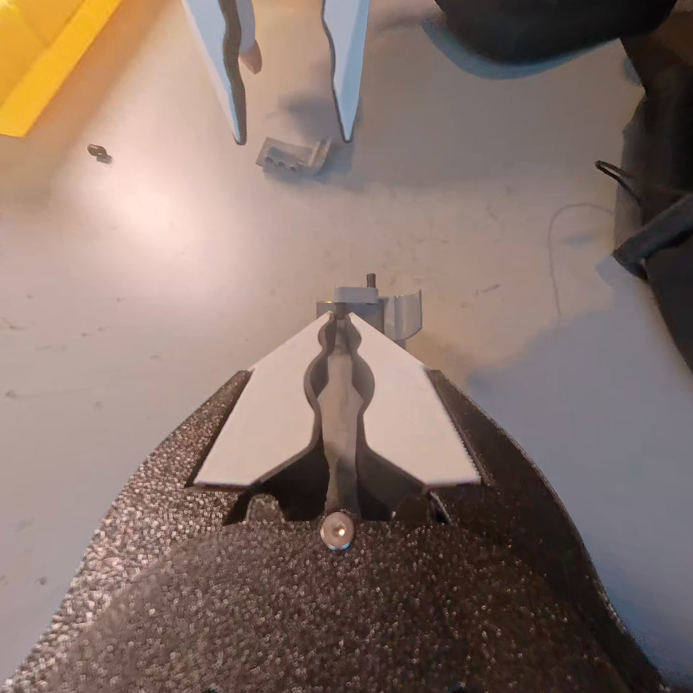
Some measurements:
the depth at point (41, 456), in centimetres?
In this image, the depth of point (41, 456) is roughly 15.4 cm.
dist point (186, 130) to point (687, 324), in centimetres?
distance from point (186, 130) to point (687, 324) is roughly 32.4 cm
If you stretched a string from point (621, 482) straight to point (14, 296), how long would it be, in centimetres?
The direct distance between point (621, 482) and point (14, 296) works out to 35.2 cm.
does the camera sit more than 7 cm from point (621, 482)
yep
